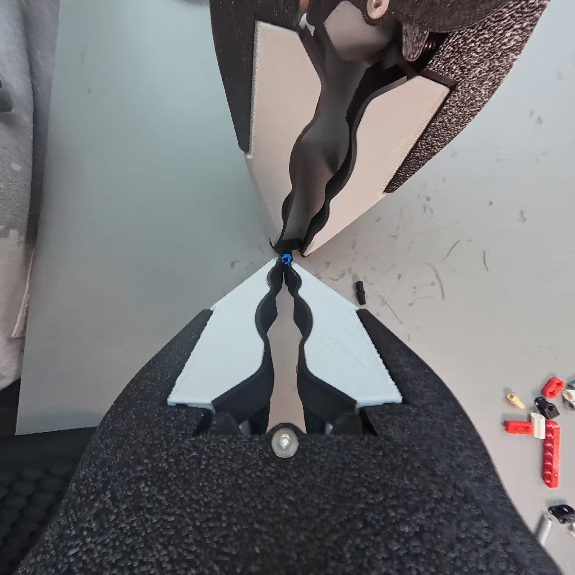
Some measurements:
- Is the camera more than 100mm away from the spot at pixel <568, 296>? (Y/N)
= Y
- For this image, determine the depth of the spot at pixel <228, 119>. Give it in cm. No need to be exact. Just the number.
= 15
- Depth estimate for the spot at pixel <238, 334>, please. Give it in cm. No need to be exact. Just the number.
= 8
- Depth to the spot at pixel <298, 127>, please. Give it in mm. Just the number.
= 95
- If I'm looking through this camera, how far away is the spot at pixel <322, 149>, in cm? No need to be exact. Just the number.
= 15
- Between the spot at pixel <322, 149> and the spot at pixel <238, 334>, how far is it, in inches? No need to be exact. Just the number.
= 5
